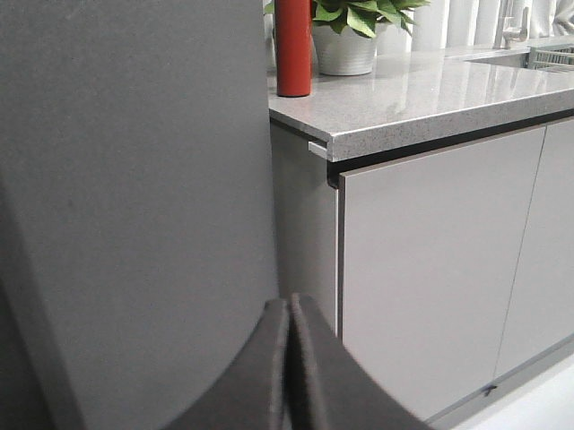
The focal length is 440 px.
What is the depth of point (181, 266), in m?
0.607
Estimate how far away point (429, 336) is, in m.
1.004
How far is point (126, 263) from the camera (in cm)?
55.8
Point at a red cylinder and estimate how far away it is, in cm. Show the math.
Pixel: (291, 12)
Edges: (276, 48), (310, 48)
Apparent span = 310 − 276 = 34 px
True span ≈ 7.0 cm
Distance = focal length × true span ÷ apparent span = 440 × 7.0 ÷ 34 = 90.6 cm
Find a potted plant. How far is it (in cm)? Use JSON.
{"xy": [332, 24], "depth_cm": 102.7}
